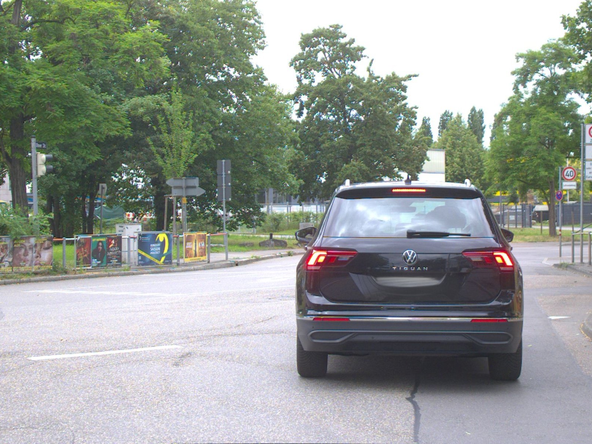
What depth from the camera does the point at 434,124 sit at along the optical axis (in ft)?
237

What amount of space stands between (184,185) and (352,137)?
17507mm

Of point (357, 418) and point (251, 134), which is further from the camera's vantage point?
point (251, 134)

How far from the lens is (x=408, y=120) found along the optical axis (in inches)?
2747

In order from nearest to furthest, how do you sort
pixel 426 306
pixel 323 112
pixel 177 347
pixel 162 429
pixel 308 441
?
pixel 308 441
pixel 162 429
pixel 426 306
pixel 177 347
pixel 323 112

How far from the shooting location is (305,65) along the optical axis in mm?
71691

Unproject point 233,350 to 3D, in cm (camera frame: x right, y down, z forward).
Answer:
(-61, 124, 1227)

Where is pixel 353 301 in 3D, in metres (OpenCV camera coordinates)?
(0.43, 0.59, 9.51)

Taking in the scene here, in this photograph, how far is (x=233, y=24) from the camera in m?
58.2

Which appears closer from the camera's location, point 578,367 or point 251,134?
point 578,367

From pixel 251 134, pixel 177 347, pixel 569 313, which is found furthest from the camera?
pixel 251 134

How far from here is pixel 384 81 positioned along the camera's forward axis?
68255 millimetres

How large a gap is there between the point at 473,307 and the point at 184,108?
41899 mm

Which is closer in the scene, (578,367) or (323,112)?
(578,367)

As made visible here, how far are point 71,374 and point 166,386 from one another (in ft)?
4.55

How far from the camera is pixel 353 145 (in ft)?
226

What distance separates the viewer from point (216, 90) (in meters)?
54.0

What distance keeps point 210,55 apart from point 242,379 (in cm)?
4483

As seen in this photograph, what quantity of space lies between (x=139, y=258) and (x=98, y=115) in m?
4.60

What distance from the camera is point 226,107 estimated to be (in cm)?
5503

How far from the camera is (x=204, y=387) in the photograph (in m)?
9.81

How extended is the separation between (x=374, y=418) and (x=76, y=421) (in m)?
2.01

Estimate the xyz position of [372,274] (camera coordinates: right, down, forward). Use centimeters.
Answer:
(57, 39, 953)
